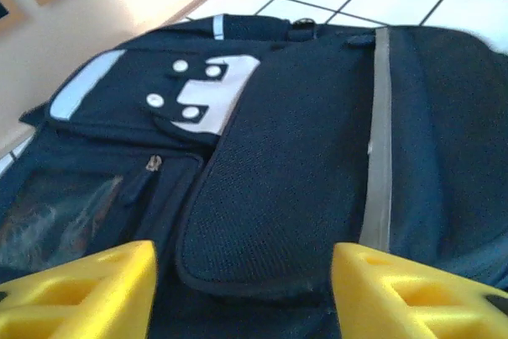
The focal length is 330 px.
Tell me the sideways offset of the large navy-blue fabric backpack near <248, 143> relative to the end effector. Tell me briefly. 5 millimeters right, more or less.
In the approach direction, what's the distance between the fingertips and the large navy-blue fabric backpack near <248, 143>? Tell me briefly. The large navy-blue fabric backpack near <248, 143>: 139 millimeters.
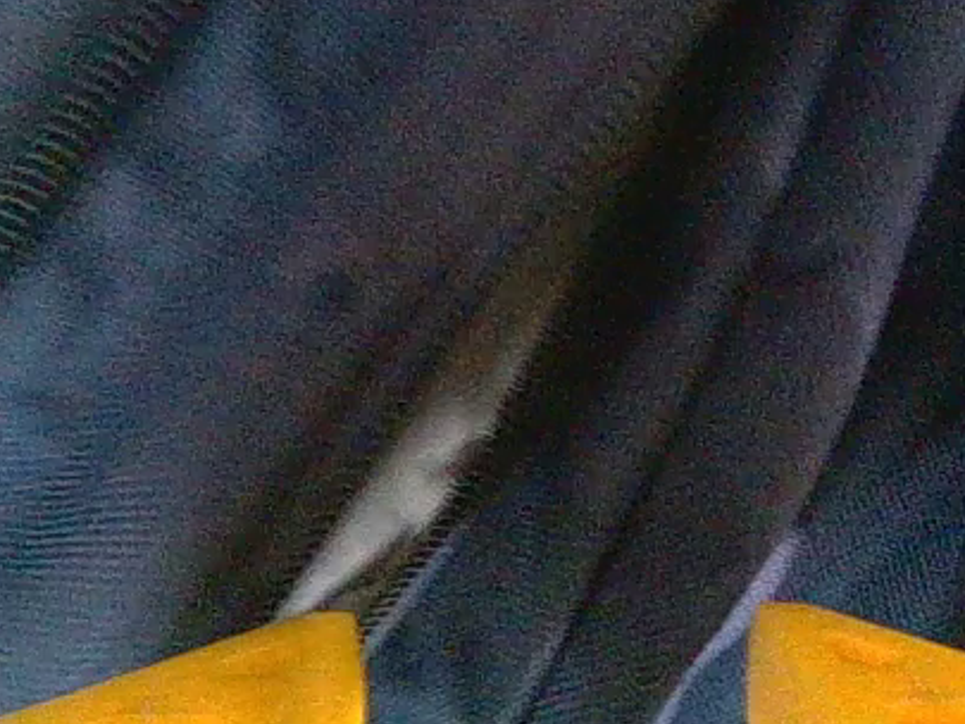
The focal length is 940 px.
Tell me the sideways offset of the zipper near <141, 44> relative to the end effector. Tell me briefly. 40 millimeters left, more or less.
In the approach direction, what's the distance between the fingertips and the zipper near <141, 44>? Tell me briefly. The zipper near <141, 44>: 25 millimeters.
